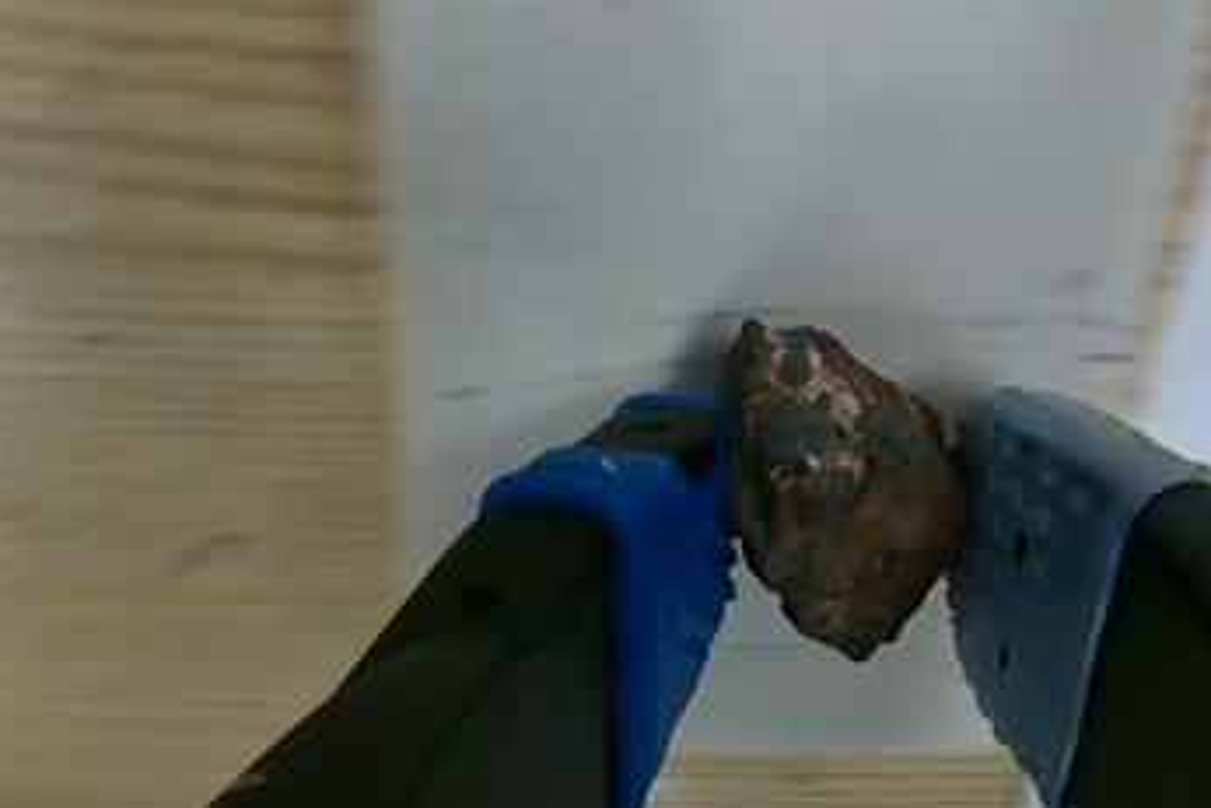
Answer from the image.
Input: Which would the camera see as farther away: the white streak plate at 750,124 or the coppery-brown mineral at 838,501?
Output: coppery-brown mineral
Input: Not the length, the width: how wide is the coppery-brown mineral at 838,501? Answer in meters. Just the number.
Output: 0.021
